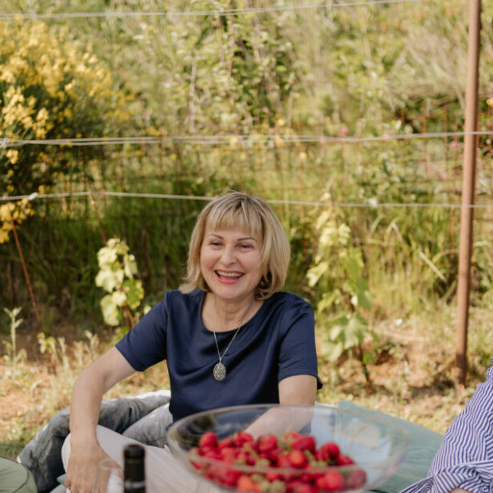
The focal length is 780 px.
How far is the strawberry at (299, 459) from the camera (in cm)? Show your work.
Edges: (288, 459), (307, 459)
Real size: about 2.7 cm
Apparent size = 307 - 288 = 19 px
Depth = focal length * real size / apparent size = 780 * 2.7 / 19 = 110.8 cm
